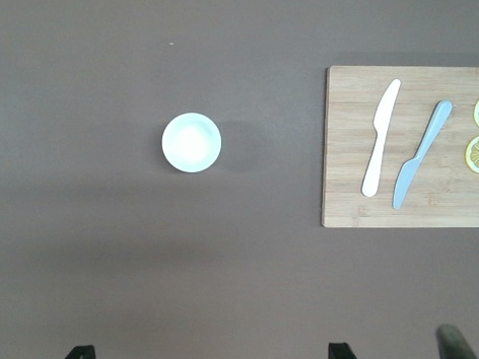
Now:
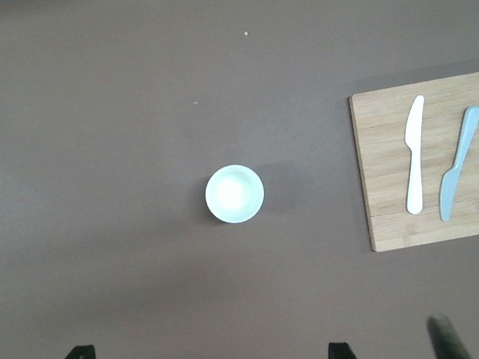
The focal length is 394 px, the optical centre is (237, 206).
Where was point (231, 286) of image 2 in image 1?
[177, 236]
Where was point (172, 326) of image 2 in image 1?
[112, 264]
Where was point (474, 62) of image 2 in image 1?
[457, 56]
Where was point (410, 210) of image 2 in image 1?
[364, 192]
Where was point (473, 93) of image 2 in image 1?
[449, 88]
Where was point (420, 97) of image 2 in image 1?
[397, 82]
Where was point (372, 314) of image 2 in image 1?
[309, 286]
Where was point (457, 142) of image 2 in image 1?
[423, 133]
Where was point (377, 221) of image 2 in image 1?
[330, 197]
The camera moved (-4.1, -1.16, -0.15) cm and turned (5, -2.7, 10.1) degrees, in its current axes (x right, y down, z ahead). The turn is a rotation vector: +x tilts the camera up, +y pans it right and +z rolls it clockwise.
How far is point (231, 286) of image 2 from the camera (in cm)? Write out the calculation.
In image 1: (177, 236)
Lens distortion: small
Without the rotation = (177, 236) rotated by (-5, 2.7, -10.1) degrees = (204, 279)
Disparity in x = 204 − 231 = -27 px
Pixels from centre = 204 − 237 = -33 px
Depth = (focal length × move right − pixels from centre × move ahead) ÷ disparity = (394 × (-4.1) − (-33) × (-0.15)) ÷ (-27) = (-1615.4 − 4.95) ÷ (-27) = -1620.35 ÷ (-27) = 60.0 cm
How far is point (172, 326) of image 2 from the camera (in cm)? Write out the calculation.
In image 1: (112, 264)
Lens distortion: small
Without the rotation = (112, 264) rotated by (-5, 2.7, -10.1) degrees = (145, 318)
Disparity in x = 145 − 172 = -27 px
Pixels from centre = 145 − 237 = -92 px
Depth = (focal length × move right − pixels from centre × move ahead) ÷ disparity = (394 × (-4.1) − (-92) × (-0.15)) ÷ (-27) = (-1615.4 − 13.8) ÷ (-27) = -1629.2 ÷ (-27) = 60.3 cm
